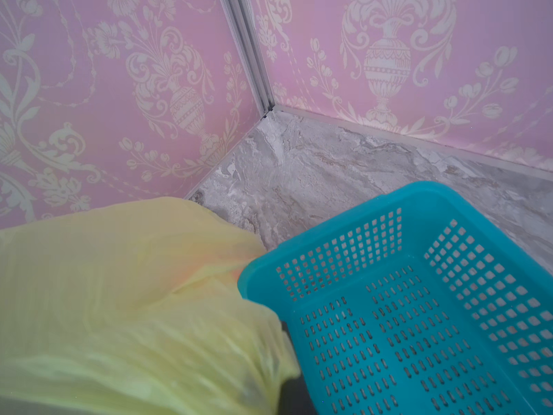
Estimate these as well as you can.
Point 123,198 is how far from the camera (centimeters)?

Estimated at 48.6 centimeters.

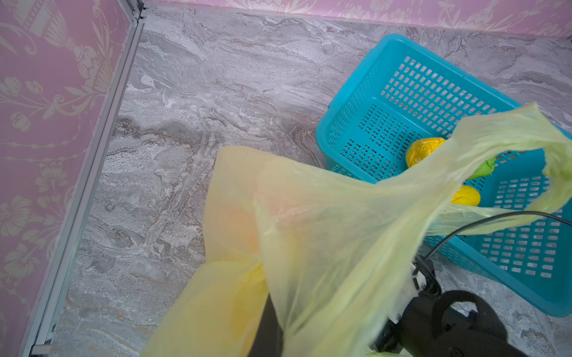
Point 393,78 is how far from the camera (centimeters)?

Estimated at 38.4 centimeters.

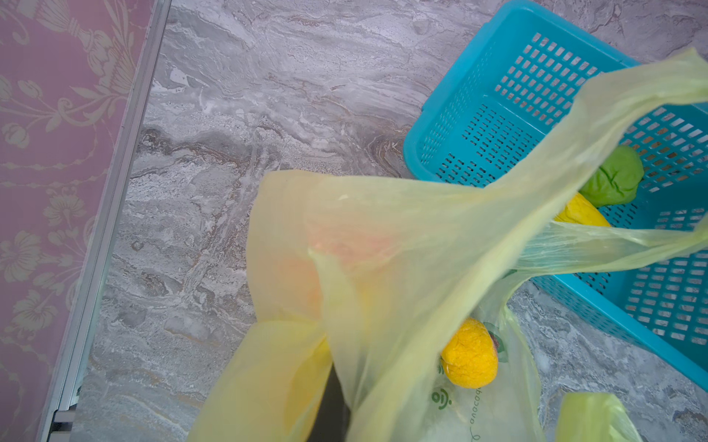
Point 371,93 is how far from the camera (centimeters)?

Estimated at 37.7 centimeters.

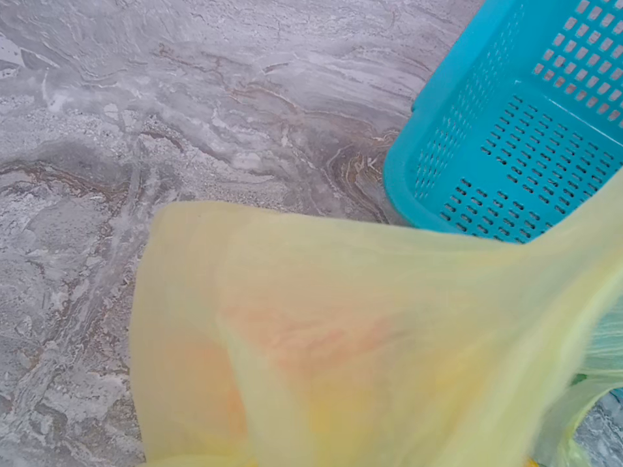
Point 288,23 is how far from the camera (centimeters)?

Estimated at 43.2 centimeters.

